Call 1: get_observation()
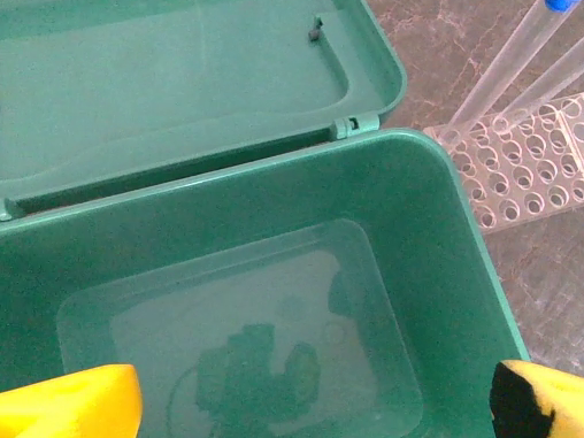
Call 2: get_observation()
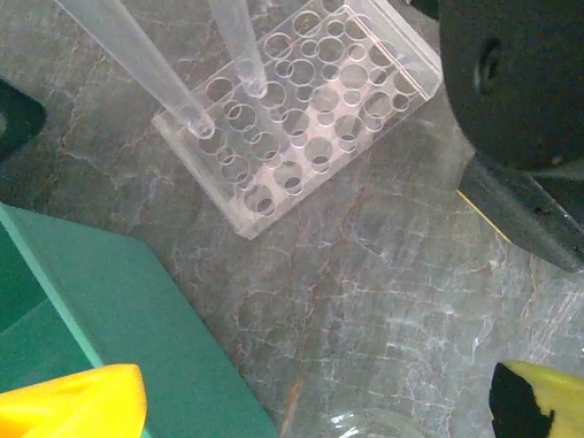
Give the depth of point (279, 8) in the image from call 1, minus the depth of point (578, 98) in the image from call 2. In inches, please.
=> 8.7
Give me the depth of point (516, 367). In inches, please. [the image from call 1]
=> 3.2
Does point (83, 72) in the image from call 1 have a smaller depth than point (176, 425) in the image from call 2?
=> Nope.
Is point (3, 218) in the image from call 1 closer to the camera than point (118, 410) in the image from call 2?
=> Nope.
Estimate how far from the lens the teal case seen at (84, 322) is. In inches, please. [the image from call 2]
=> 5.2
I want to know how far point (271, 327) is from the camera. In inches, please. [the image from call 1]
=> 11.1
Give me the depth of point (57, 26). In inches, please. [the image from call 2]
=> 11.1
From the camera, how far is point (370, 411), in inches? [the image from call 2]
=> 9.3
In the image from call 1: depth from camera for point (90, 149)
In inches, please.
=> 7.9
